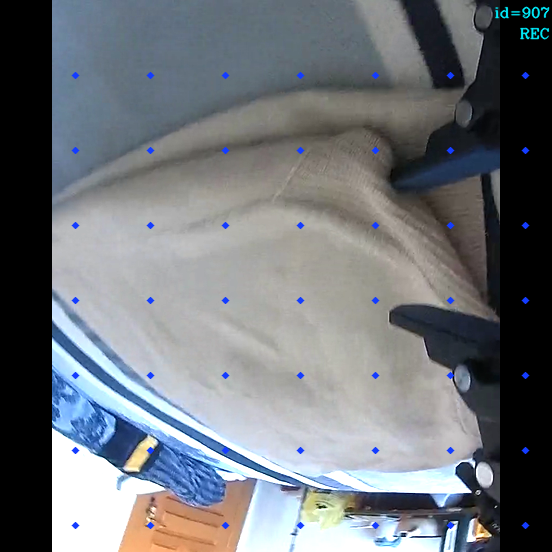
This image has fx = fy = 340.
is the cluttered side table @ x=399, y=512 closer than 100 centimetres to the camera no
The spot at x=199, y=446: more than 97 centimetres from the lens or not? no
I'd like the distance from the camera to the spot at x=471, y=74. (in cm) 7.8 centimetres
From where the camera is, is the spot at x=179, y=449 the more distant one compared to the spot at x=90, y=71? yes
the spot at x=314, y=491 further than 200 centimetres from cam no
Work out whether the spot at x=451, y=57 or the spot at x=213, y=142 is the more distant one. the spot at x=213, y=142
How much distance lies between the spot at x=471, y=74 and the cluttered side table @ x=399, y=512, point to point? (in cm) 180.2 centimetres
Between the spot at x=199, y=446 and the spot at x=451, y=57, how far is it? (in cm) 83.6 centimetres
